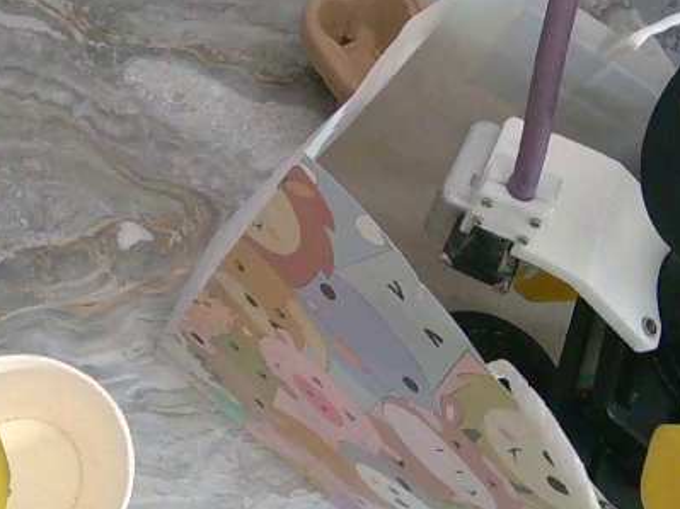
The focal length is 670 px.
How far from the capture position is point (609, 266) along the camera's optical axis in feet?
0.666

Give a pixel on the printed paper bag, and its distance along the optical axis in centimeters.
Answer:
(360, 314), 20.2 centimeters

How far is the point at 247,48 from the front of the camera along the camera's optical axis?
19.54 inches

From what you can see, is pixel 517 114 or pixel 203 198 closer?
pixel 517 114

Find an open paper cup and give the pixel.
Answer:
[17, 475]

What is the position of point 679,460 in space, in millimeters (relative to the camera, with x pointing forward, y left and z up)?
(88, -43, -26)

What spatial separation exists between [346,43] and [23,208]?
0.267 m

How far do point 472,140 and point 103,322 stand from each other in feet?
0.887

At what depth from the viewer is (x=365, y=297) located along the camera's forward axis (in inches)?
7.62

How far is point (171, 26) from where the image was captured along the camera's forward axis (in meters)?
0.477

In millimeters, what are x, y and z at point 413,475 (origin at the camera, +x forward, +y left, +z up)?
(274, -29, -88)

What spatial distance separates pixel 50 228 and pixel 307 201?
0.906ft

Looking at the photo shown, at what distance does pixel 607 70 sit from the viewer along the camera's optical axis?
23.5cm

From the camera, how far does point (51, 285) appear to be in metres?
0.389

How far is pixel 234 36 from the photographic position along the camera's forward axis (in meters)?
0.495

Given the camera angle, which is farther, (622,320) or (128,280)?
(128,280)

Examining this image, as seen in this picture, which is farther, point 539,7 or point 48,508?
point 48,508

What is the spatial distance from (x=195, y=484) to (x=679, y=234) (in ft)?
1.067

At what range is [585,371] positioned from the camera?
0.213 meters
